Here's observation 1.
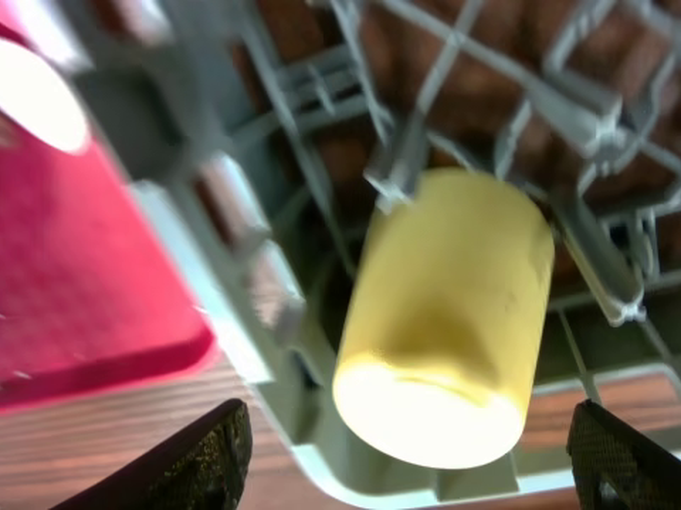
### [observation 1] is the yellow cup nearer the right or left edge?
right

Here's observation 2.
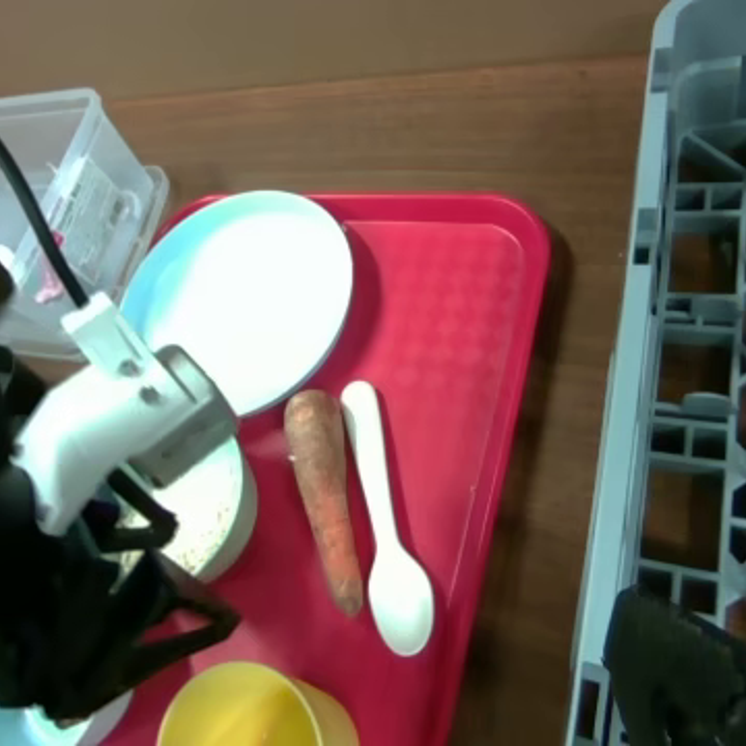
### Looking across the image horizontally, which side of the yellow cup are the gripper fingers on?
right

